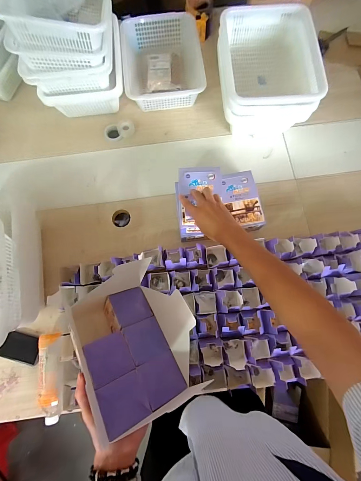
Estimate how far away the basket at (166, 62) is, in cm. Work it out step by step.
Opposite edges: (162, 13), (162, 110)
Actual size ≈ 34.7 cm
Apparent size = 110 - 13 = 97 px
Focal length ≈ 240 px
Depth = focal length × actual size / apparent size = 240 × 34.7 / 97 = 85.9 cm
